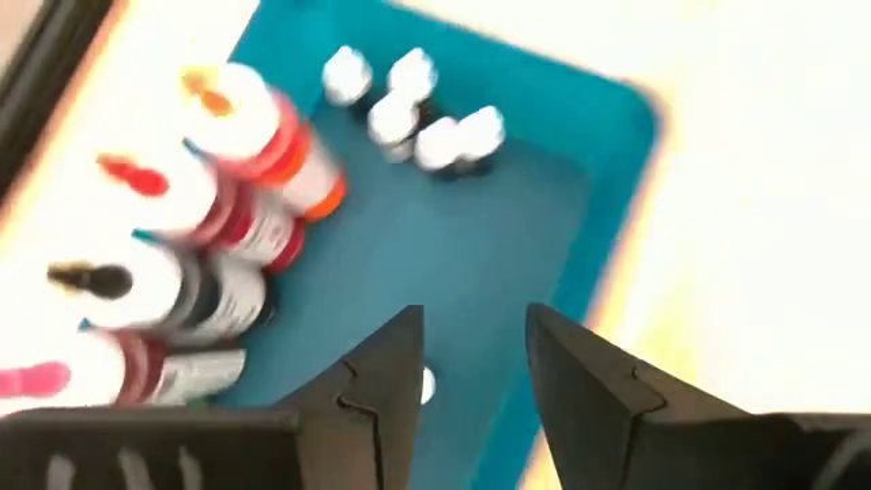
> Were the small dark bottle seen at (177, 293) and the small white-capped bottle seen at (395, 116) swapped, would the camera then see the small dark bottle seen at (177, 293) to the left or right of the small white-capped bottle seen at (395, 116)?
right
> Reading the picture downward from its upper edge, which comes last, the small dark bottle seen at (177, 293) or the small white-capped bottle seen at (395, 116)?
the small dark bottle
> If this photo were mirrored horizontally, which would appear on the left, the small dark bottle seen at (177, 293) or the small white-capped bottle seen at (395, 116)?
the small white-capped bottle
